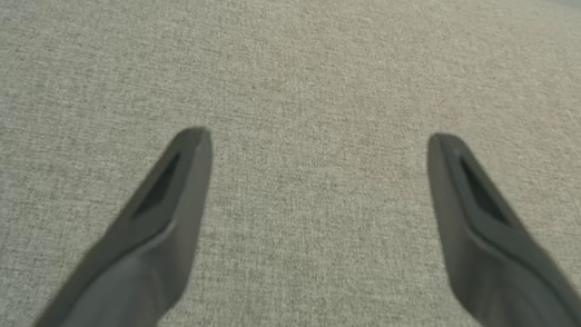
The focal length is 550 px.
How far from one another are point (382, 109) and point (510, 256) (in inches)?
7.41

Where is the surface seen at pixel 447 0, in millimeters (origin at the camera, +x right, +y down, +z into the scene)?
(109, -112, 371)

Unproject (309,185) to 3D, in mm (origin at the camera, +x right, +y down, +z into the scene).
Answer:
(8, 9, 223)

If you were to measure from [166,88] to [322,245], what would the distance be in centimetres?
9.3

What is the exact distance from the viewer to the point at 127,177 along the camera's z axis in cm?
20.0

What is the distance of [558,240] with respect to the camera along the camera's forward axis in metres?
0.246

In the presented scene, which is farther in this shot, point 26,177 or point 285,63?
point 285,63

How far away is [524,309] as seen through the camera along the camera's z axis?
0.076 m

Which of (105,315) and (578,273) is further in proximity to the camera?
(578,273)

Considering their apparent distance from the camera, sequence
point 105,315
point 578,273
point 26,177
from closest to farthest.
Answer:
point 105,315
point 26,177
point 578,273

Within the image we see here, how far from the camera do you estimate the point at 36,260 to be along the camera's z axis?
17.4cm

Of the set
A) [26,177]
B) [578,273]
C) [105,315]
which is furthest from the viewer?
[578,273]

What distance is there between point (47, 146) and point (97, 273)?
13.6cm

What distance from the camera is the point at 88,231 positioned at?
0.603 feet

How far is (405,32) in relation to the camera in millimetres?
321

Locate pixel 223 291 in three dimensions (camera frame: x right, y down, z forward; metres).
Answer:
(-0.022, 0.043, 0.186)

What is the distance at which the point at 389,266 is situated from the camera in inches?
8.32

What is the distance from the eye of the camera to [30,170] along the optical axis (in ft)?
0.626

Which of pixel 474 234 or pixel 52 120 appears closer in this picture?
pixel 474 234

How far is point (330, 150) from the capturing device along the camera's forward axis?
239mm

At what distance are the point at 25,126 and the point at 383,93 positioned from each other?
0.162 meters

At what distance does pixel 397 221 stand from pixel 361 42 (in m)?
0.117

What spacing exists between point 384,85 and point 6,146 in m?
0.174
